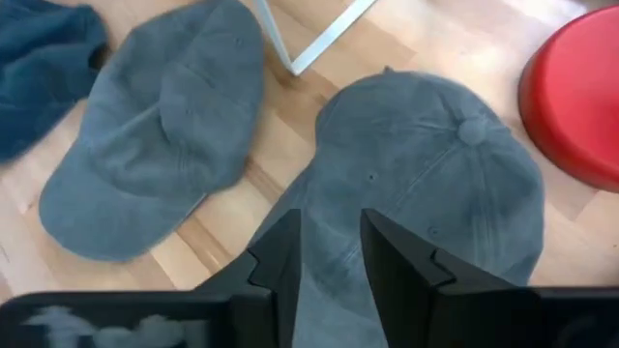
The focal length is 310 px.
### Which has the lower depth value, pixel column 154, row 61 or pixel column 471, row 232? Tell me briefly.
Pixel column 471, row 232 sits closer.

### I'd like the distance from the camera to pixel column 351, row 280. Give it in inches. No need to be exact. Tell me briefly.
Around 10in.

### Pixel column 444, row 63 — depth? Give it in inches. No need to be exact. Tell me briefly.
Depth: 12in.

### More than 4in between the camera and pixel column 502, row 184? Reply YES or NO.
YES

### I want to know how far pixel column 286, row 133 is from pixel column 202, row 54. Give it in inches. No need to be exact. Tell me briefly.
4in or so.

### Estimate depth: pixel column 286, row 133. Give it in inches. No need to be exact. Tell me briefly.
That's 12in.

